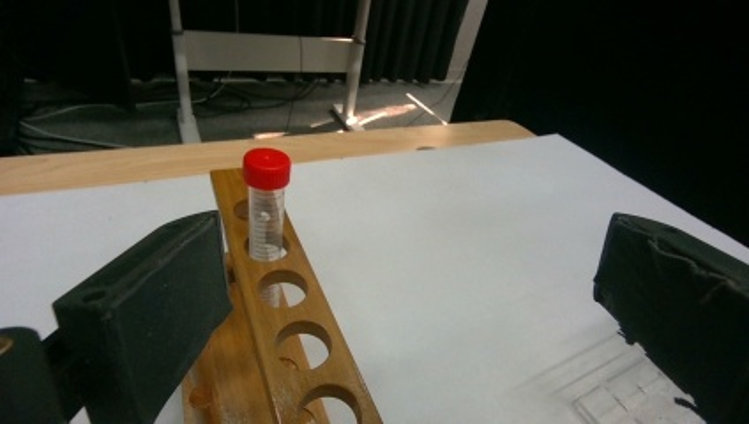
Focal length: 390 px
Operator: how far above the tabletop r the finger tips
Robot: around 15.3 centimetres
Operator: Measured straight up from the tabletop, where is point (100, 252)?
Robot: around 0.0 centimetres
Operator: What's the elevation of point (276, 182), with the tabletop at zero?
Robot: around 12.6 centimetres
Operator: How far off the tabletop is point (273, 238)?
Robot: around 9.3 centimetres
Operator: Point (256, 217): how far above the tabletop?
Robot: around 10.6 centimetres
